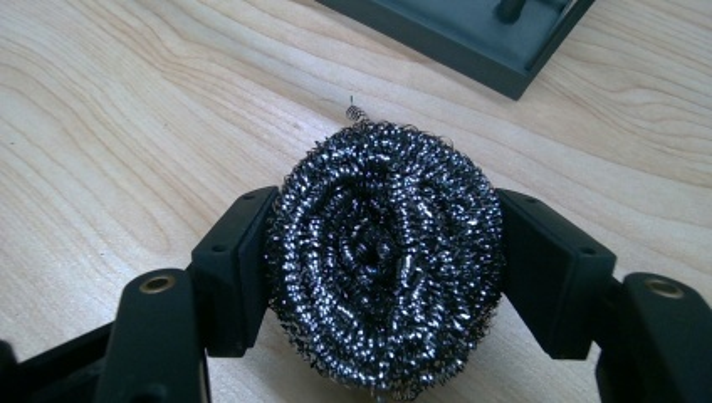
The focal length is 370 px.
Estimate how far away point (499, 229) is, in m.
0.085
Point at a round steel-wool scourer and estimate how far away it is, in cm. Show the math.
Pixel: (387, 256)
Endpoints: (333, 378), (435, 138)
Size in the image = √((435 − 333)² + (378 − 138)²) = 261 px
Physical size ≈ 5.8 cm
Distance = focal length × physical size / size in the image = 370 × 5.8 / 261 = 8.2 cm
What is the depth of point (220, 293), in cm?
7.0
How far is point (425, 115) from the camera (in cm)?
13.9
